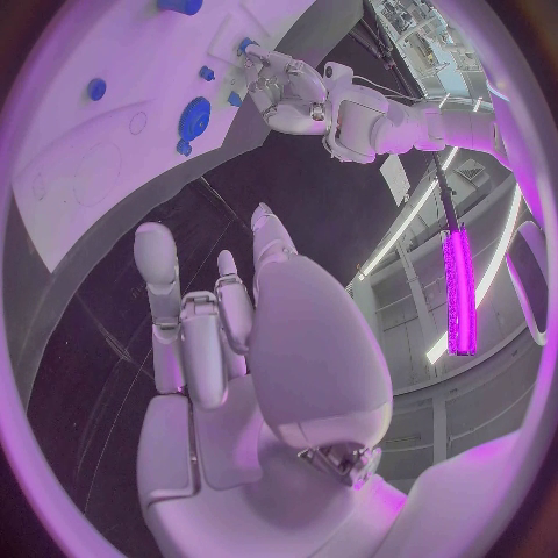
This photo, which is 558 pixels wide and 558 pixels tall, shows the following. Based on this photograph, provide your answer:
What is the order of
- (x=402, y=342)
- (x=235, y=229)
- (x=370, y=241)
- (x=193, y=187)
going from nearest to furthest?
1. (x=193, y=187)
2. (x=235, y=229)
3. (x=370, y=241)
4. (x=402, y=342)

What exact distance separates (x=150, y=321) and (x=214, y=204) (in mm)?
603

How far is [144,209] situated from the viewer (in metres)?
0.219

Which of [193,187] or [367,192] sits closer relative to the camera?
[193,187]

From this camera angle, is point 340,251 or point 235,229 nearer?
point 235,229

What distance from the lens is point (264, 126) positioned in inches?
19.94

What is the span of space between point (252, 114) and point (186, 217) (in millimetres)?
541

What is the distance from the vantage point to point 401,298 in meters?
2.257

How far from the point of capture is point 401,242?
7.389ft

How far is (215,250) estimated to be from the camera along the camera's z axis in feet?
2.648

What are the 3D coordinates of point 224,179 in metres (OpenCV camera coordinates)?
(-0.302, -0.492, 0.870)

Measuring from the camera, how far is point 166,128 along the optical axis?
0.483 feet

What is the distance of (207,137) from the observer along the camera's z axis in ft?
0.845

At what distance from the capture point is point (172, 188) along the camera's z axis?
10.64 inches

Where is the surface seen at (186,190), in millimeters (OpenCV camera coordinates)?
(-457, -373, 698)

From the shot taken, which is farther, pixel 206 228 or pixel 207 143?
pixel 206 228

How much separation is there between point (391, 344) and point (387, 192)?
89.28 inches

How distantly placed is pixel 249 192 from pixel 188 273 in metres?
0.546

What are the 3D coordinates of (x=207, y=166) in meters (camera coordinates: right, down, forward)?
(-0.176, -0.239, 0.356)

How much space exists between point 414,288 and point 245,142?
2.675 meters

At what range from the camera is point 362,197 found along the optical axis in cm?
98.4

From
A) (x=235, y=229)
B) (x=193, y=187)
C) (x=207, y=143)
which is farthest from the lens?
(x=235, y=229)

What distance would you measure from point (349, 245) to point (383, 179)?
1.661ft
